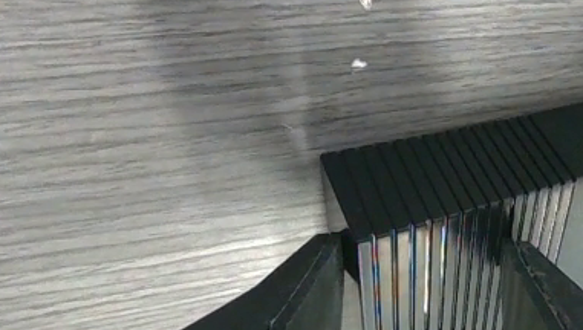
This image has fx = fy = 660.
[INFO] the spot at pixel x=374, y=28 vs the spot at pixel x=143, y=326 closest: spot at pixel x=374, y=28
[INFO] the spot at pixel x=210, y=112 depth (from camera) (inches): 5
[INFO] the spot at pixel x=158, y=135 depth (from camera) (inches): 5
[INFO] nearest pick (the spot at pixel x=308, y=207, the spot at pixel x=156, y=43): spot at pixel x=156, y=43
[INFO] the spot at pixel x=410, y=75 z-depth (inches): 6
[INFO] 3D dist the spot at pixel x=156, y=43 to the spot at pixel x=410, y=75 (inches): 2
